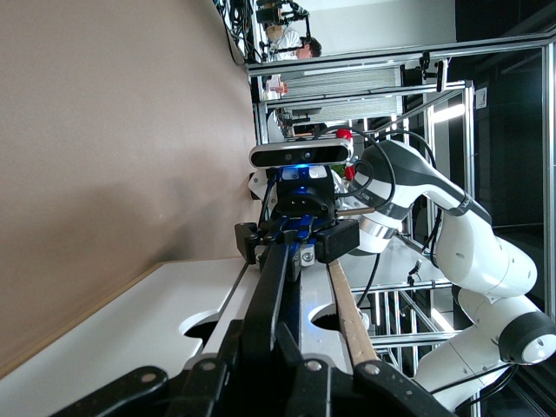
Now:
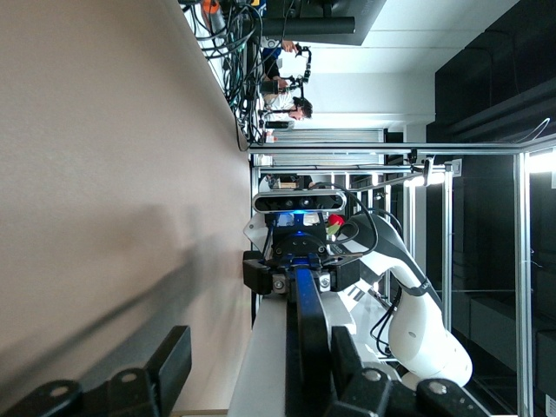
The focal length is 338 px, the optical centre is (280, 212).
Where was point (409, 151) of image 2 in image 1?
[420, 55]
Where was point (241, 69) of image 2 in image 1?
out of view
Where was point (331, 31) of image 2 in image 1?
out of view
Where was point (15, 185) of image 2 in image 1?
out of view
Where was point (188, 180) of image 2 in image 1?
[156, 35]
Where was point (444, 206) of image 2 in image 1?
[465, 127]
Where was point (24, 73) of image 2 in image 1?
out of view
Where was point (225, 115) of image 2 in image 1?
[209, 9]
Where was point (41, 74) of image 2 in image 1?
out of view
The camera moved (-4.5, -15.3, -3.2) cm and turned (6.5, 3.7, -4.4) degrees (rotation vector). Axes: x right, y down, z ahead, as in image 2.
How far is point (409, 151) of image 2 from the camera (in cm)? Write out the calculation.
Same point in image 1: (420, 55)
Lens distortion: small
Corrected for the turn = (420, 55) rotated by (-6.5, -3.7, 4.4) degrees = (399, 112)
Disparity in y = 112 - 151 = -39 px
Pixels from centre = 112 - 212 = -100 px
Depth = (focal length * move down - pixels from centre * move ahead) / disparity = (338 * (-15.3) - (-100) * (-3.2)) / (-39) = (-5171.4 - 320) / (-39) = -5491.4 / (-39) = 140.8 cm
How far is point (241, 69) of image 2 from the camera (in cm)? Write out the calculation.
Same point in image 1: out of view, so can't triangulate
Estimated depth ≈ 91.1 cm
